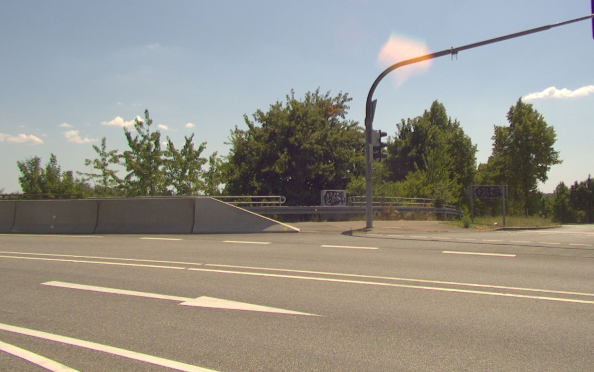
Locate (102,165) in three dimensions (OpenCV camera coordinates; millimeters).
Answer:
(-8831, -926, 22152)

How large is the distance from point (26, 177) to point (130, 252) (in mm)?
15533

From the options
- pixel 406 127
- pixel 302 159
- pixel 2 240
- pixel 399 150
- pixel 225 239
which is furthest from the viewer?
pixel 406 127

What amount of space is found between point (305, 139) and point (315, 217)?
3.80 metres

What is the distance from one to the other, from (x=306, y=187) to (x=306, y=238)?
30.0ft

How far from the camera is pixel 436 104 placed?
35.9 meters

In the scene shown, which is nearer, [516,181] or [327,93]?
[327,93]

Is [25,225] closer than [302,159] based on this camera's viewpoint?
Yes

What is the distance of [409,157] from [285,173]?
1291 centimetres

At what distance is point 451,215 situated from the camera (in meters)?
28.9

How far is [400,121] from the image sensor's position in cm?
3344

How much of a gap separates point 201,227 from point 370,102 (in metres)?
7.27

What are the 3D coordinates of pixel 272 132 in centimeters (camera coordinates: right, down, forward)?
(-118, -256, 2387)

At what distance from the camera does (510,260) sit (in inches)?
363

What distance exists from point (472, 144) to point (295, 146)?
18481mm

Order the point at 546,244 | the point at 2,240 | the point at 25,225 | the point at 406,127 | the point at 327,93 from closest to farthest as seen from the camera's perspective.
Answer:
1. the point at 546,244
2. the point at 2,240
3. the point at 25,225
4. the point at 327,93
5. the point at 406,127

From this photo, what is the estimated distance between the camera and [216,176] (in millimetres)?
25245

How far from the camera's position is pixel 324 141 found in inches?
912

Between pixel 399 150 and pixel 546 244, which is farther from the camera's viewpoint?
pixel 399 150

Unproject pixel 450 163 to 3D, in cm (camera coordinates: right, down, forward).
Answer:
(1061, -149, 3288)

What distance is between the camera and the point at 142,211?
16.4 metres

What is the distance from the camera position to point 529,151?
106 feet

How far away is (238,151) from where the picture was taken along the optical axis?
24.0m
